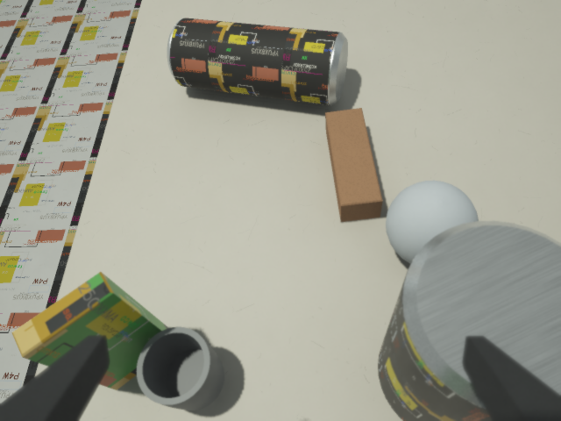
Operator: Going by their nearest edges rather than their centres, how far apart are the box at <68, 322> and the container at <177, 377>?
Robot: 0.5 cm
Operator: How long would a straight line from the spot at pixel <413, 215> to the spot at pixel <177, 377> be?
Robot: 16.2 cm
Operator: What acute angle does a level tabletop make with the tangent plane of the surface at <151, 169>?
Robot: 0 deg
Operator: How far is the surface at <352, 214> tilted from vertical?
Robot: 0 deg
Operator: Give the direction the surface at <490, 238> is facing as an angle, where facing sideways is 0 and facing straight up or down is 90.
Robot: 90 deg
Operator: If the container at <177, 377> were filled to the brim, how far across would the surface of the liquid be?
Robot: 3.2 cm
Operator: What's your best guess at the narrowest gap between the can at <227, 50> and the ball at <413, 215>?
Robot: 9.6 cm
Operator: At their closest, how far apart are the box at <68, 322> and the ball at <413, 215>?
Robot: 14.1 cm
